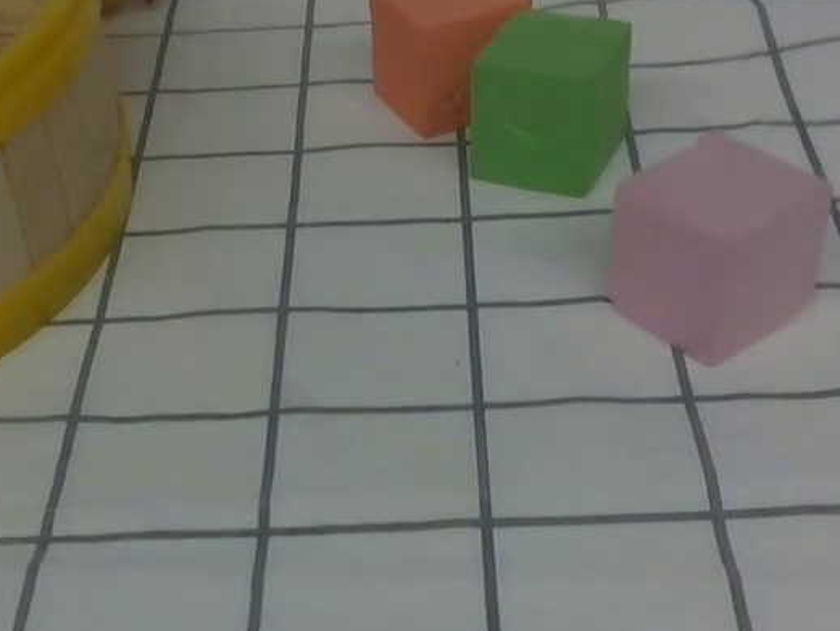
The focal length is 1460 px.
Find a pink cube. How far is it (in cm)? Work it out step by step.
Location: (718, 212)
Opposite edges: (614, 202), (812, 294)
Apparent span = √((812 − 614)² + (294 − 202)²) = 218 px
True span ≈ 5.3 cm
Distance = focal length × true span / apparent span = 1460 × 5.3 / 218 = 35.5 cm
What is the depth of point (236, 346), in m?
0.368
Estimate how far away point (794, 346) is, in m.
0.351
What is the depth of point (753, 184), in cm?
34.1
